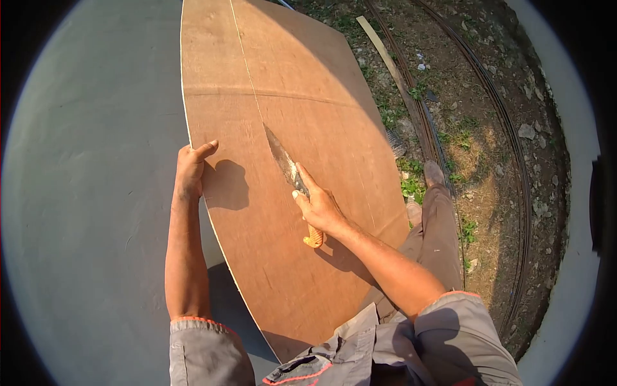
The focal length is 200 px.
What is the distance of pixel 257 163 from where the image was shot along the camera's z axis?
0.449m

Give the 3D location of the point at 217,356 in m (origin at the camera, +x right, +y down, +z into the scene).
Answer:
(-0.129, 0.228, 0.213)

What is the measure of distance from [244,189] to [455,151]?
3.602 ft

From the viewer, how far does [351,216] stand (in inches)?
26.25

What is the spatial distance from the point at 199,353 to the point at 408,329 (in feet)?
1.105

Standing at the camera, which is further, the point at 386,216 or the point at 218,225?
the point at 386,216

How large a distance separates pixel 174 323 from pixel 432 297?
0.437 m

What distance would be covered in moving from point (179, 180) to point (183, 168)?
0.071ft

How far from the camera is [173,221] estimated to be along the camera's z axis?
29.7cm

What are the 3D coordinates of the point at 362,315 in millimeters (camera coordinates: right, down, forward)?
(189, 350, 539)

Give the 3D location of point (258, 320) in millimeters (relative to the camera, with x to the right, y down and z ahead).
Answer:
(-100, 259, 384)

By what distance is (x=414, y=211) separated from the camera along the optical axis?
3.381ft

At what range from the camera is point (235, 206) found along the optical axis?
0.396 metres

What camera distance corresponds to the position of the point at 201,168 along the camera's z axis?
33.1 cm

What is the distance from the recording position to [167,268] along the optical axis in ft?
0.931

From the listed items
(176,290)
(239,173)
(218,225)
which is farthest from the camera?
(239,173)

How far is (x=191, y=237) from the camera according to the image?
313mm

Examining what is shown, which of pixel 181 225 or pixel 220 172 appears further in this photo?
pixel 220 172

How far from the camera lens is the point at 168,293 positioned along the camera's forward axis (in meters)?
0.268

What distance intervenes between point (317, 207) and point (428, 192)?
0.811 metres

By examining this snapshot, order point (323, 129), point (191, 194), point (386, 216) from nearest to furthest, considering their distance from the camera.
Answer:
point (191, 194) < point (323, 129) < point (386, 216)

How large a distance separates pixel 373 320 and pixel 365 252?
0.850ft

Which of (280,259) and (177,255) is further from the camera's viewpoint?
(280,259)
